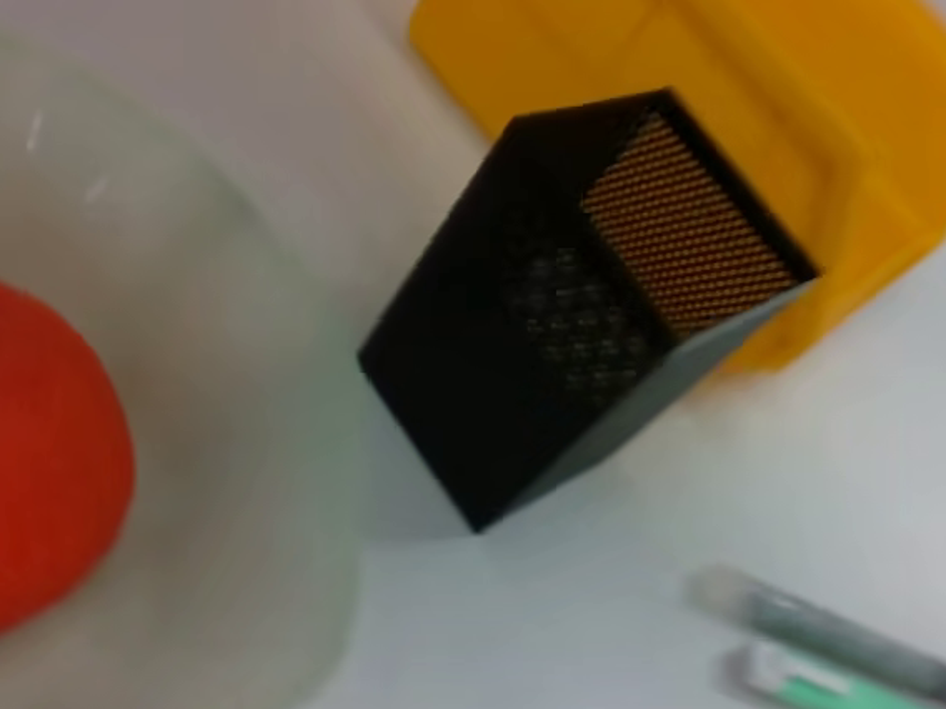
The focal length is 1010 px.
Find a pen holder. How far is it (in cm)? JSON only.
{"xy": [553, 333], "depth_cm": 26.9}
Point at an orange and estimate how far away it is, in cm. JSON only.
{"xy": [37, 483], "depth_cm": 20.8}
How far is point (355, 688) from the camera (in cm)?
27.7
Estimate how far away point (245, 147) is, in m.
0.36
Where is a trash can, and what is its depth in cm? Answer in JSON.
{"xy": [770, 100], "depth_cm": 33.5}
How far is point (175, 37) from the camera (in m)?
0.37
